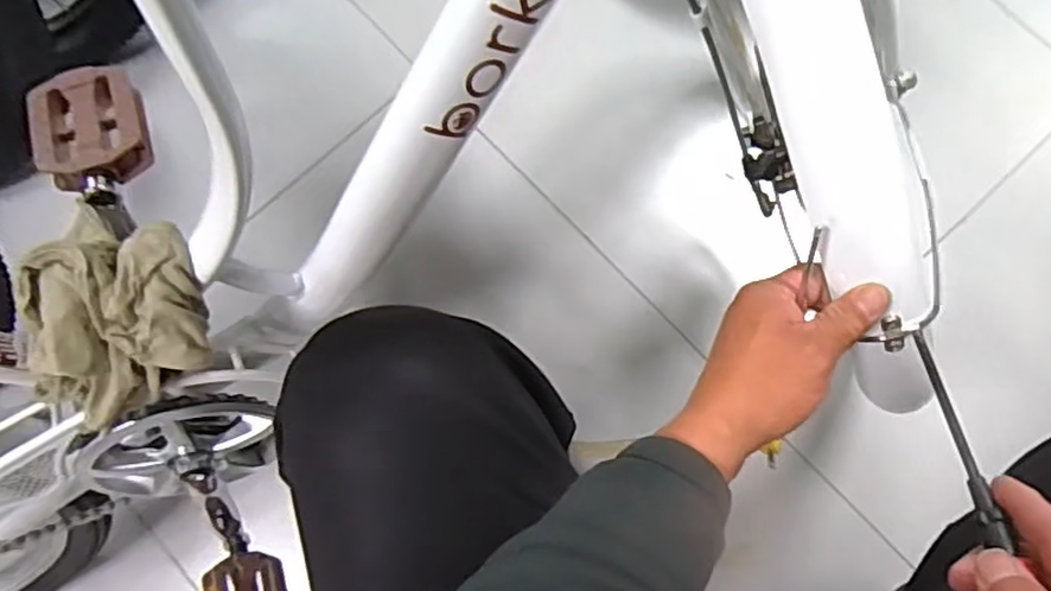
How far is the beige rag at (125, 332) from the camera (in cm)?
45.9
